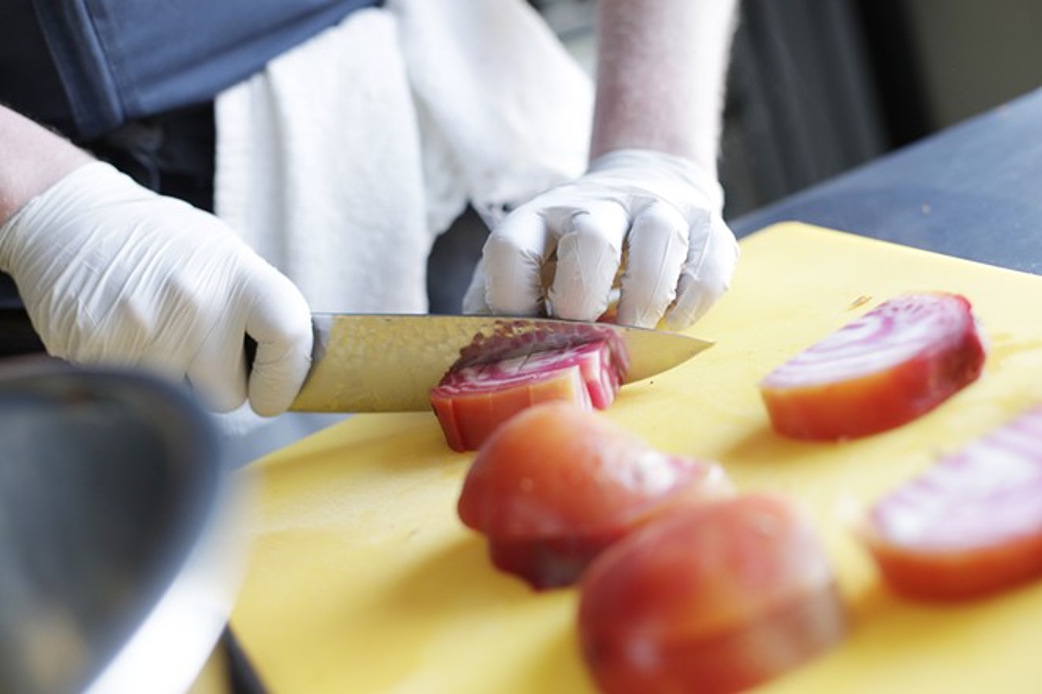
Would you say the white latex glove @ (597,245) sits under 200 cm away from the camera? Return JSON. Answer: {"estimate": true}
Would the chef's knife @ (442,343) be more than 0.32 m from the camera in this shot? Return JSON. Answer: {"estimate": true}
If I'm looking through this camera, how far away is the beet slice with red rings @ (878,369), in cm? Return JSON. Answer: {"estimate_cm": 61.7}
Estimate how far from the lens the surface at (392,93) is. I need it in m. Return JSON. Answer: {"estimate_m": 0.885}
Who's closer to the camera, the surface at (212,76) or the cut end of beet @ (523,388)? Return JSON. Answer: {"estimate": "cut end of beet @ (523,388)"}
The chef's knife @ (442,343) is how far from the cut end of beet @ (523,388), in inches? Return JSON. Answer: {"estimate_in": 2.0}
